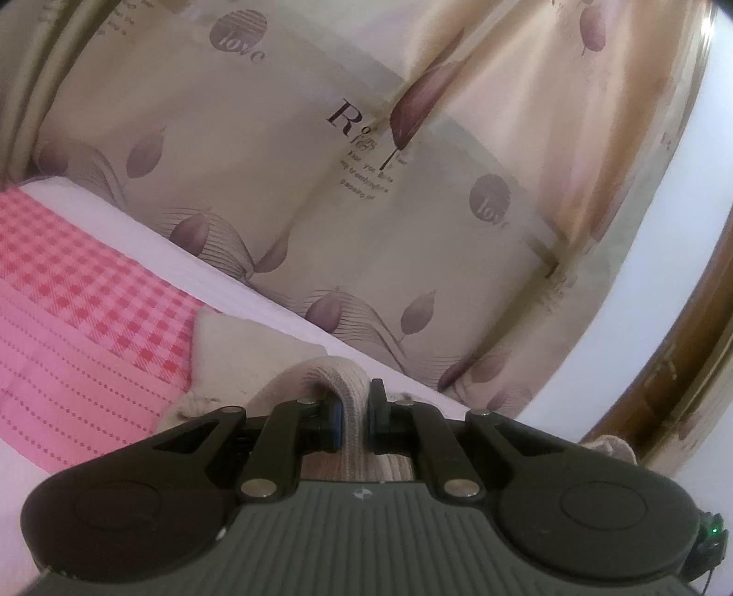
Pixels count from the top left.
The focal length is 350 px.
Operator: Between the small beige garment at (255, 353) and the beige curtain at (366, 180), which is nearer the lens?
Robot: small beige garment
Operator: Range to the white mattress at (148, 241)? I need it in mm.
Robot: 420
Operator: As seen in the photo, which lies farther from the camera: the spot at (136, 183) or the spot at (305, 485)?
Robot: spot at (136, 183)
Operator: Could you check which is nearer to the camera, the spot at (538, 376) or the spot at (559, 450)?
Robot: spot at (559, 450)
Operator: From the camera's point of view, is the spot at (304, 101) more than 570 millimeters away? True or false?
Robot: false
